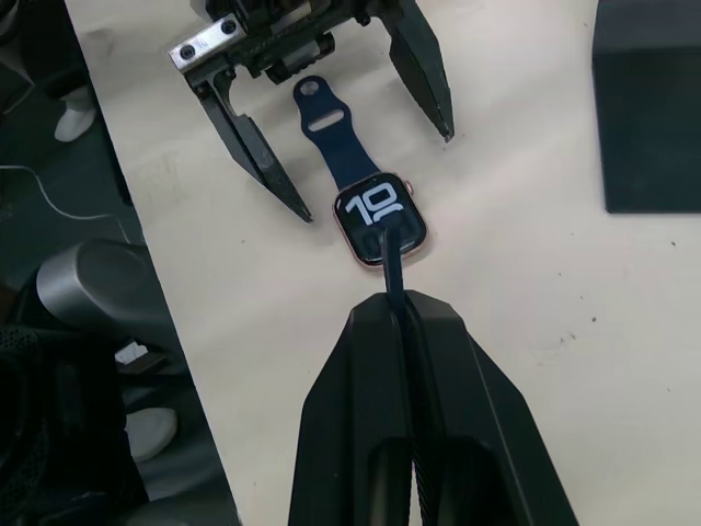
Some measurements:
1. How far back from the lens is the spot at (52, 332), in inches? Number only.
12.1
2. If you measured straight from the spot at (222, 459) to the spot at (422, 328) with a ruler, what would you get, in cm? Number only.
13.0
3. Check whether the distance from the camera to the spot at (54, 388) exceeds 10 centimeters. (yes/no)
yes
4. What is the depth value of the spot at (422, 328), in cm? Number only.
7.5
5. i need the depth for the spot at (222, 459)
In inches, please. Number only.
6.6
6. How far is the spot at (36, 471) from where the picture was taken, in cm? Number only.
25.1
